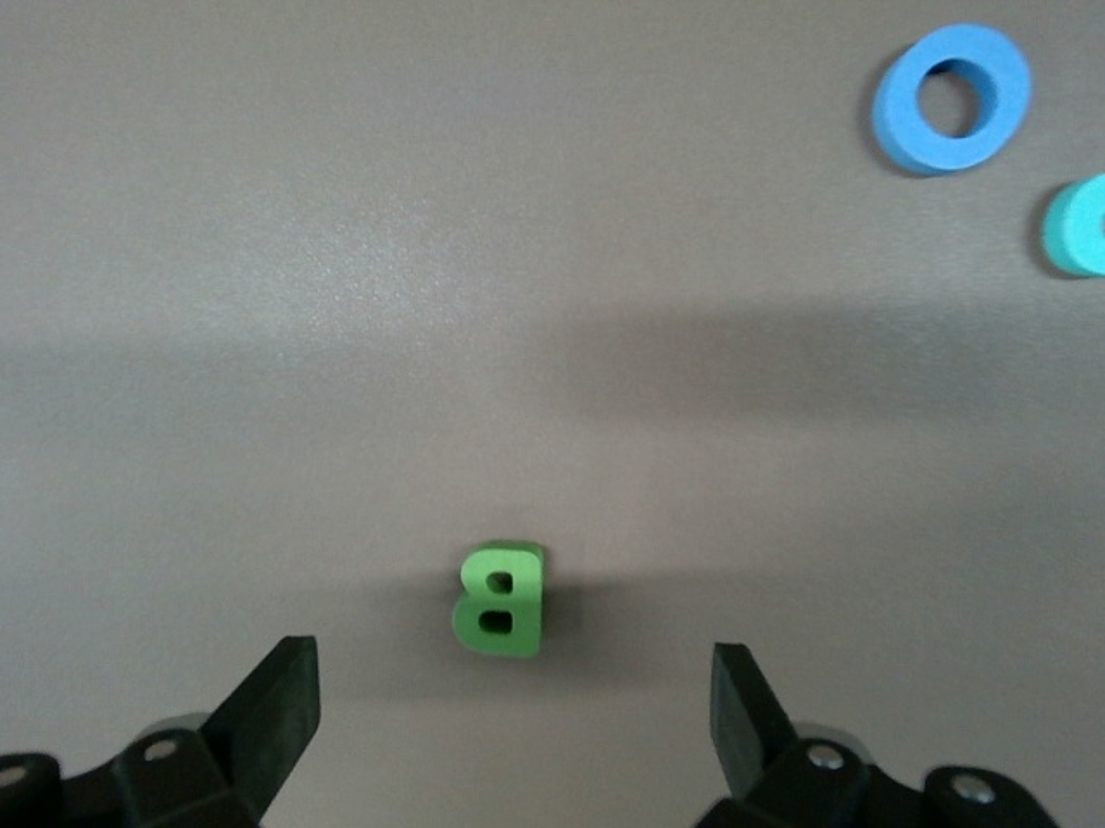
Check the length of the green letter at (496,616). Give it in inches. Number only.
1.3
What does the green letter at (496,616) measure across (inches)? Number only.
0.9
